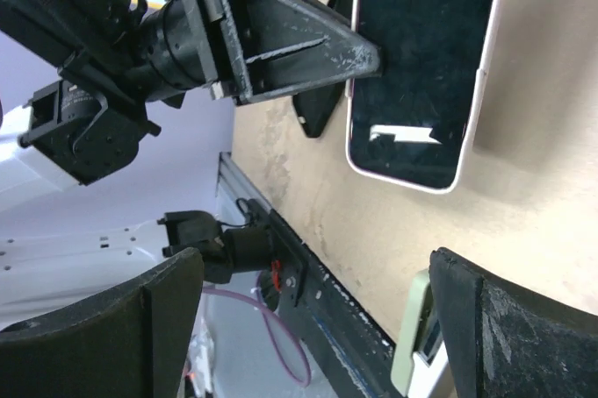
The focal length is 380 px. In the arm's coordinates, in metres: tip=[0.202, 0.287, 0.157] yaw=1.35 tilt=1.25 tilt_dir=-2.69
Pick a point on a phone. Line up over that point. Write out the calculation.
Phone: pixel (413, 107)
Going straight down, the gripper lands at: (541, 235)
Offset right in the picture ~ -0.029 m
Offset up in the picture ~ 0.070 m
Picture right, in the arm's axes = (cos(yaw), sin(yaw)) = (cos(1.35), sin(1.35)) = (0.219, 0.976)
Picture up, in the arm's axes = (-sin(yaw), cos(yaw)) = (-0.976, 0.219)
Move = offset right * picture right + offset up * picture up = -0.029 * (0.219, 0.976) + 0.070 * (-0.976, 0.219) = (-0.075, -0.013) m
New position = tip + move = (0.202, 0.287) + (-0.075, -0.013) = (0.127, 0.274) m
Distance to move = sqrt((-0.075)**2 + (-0.013)**2) = 0.076 m
Lined up to begin with (within 0.02 m)? 0.076 >= 0.02, so no
